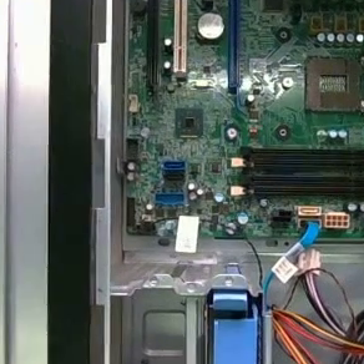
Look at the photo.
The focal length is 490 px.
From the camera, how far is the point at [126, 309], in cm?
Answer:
Around 39.1 centimeters.
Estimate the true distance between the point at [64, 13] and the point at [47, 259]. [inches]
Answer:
~4.4 inches
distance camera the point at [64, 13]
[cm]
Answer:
Maybe 23.0 centimeters.
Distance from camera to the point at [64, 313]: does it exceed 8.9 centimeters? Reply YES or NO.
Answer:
YES
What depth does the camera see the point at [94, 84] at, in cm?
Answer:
About 23.0 centimeters from the camera.
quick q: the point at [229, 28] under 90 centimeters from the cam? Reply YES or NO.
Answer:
YES
